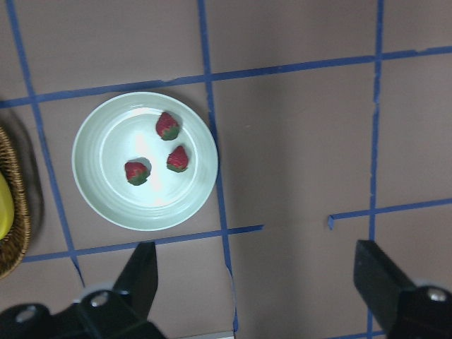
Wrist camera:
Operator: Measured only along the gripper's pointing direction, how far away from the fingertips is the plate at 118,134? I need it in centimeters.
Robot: approximately 30.8 cm
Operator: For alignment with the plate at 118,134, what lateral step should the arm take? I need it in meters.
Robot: left 0.176 m
